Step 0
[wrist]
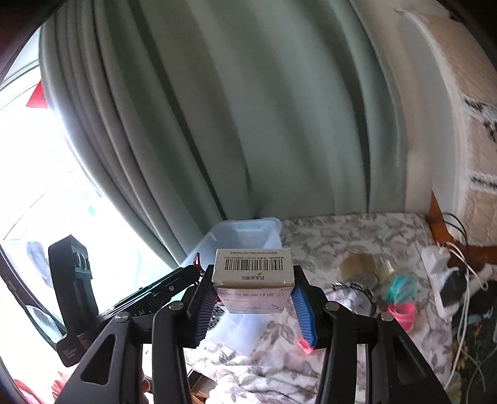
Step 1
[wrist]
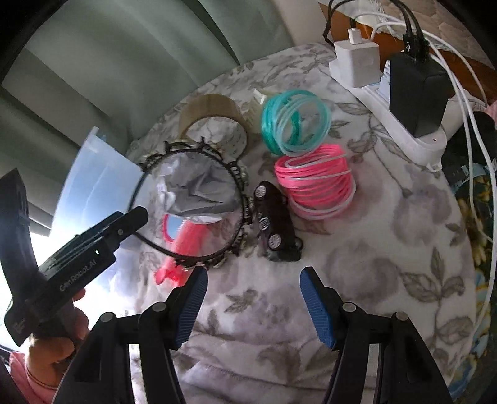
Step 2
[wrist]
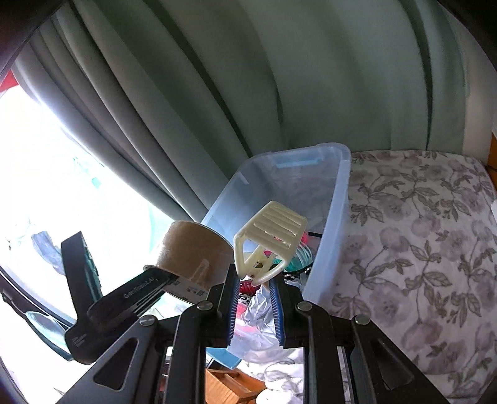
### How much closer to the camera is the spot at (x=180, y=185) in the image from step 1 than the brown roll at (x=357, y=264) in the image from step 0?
18 centimeters.

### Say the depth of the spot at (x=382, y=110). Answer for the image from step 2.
Approx. 31 centimeters.

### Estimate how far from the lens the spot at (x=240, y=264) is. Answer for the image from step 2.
Approx. 11 centimeters.

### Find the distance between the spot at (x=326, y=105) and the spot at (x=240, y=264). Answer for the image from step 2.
Approx. 43 centimeters.

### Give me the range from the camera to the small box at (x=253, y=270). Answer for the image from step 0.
Approx. 10 centimeters.

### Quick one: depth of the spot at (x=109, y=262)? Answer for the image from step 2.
Approx. 106 centimeters.

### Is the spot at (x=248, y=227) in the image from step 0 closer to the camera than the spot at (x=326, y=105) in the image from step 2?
No.

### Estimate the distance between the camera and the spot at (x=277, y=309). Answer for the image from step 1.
Approx. 15 centimeters.

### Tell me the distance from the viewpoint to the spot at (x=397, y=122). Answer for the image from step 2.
Approx. 30 centimeters.

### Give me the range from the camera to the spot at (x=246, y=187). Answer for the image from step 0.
Approx. 66 centimeters.

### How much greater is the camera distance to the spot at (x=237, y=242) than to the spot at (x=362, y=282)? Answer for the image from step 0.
Approx. 22 centimeters.

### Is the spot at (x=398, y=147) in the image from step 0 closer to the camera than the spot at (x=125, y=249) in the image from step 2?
Yes.

